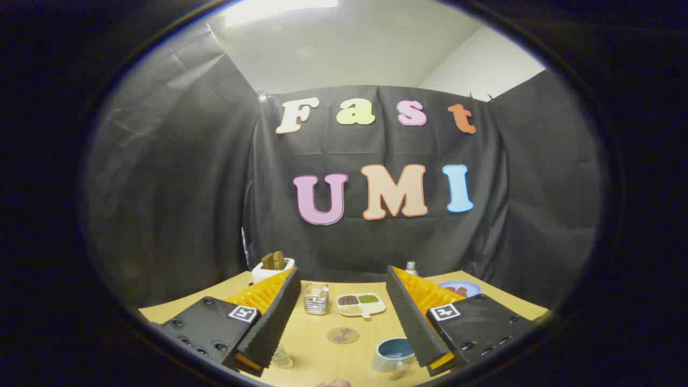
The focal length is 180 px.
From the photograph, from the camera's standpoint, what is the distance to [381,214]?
877mm

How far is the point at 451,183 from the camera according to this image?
858mm

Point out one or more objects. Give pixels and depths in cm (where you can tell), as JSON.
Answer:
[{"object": "cup", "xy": [391, 353]}, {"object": "bottle", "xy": [411, 267], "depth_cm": 48.6}]

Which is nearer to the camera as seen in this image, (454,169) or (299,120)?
(454,169)

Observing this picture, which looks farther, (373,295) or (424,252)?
(424,252)

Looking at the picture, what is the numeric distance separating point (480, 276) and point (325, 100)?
1.607 meters

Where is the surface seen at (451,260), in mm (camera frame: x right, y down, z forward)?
(550, 368, 778)

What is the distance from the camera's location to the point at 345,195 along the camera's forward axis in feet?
2.999

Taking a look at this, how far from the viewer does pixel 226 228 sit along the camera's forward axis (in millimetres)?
712

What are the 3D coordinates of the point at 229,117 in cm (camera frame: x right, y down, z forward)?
(-66.2, -52.3, 70.0)

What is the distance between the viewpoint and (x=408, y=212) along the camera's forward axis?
0.863 metres

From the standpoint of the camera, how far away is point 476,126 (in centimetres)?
90.8

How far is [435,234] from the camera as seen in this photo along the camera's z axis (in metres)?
0.829

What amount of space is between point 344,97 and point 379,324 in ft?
4.528

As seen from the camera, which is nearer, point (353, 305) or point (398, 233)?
point (353, 305)

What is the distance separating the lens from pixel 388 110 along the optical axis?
96.9 centimetres

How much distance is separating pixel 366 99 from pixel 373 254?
3.634 feet

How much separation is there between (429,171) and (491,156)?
48.0 centimetres
